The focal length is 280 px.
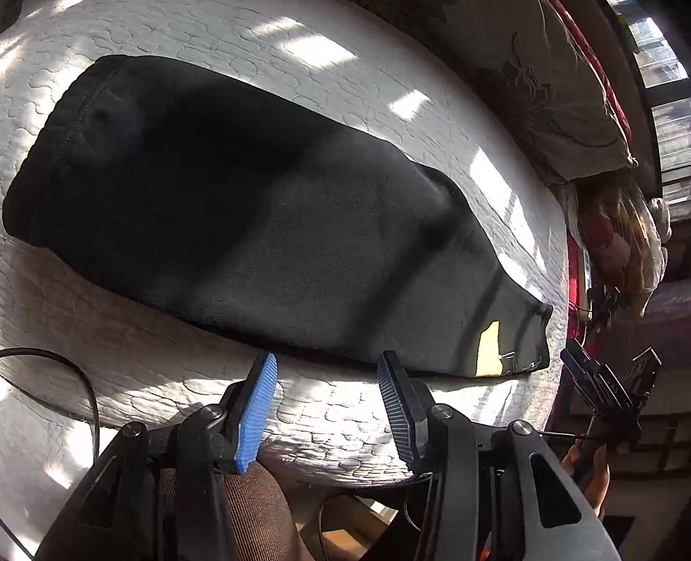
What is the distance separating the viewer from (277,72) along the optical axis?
16.0 cm

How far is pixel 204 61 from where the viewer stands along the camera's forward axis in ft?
0.424

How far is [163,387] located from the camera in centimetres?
12.5

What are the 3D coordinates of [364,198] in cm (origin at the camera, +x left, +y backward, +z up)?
(-1.1, -16.2, 4.8)

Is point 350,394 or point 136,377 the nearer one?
point 136,377

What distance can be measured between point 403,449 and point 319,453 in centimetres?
14.0

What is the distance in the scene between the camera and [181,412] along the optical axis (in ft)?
0.439

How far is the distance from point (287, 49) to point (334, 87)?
0.053 m

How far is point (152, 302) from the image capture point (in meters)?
0.109

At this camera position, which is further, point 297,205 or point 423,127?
point 423,127

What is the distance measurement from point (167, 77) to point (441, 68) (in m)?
0.379

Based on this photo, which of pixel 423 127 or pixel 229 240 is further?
pixel 423 127

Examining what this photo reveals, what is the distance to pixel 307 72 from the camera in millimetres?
175

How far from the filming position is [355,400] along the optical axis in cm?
18.2

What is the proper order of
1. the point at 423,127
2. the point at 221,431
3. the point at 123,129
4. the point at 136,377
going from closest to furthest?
1. the point at 221,431
2. the point at 123,129
3. the point at 136,377
4. the point at 423,127

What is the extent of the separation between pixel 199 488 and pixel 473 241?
0.240m

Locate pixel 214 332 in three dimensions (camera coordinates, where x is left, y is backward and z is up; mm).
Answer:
(68, -133, -27)

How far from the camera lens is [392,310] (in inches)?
7.05

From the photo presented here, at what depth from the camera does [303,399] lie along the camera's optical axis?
0.537ft

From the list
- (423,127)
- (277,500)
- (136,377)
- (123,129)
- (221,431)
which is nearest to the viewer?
(221,431)

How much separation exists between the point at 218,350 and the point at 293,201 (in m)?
0.090

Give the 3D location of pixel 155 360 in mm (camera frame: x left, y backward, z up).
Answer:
(102, -122, -43)

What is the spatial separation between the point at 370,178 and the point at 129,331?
16.1 centimetres
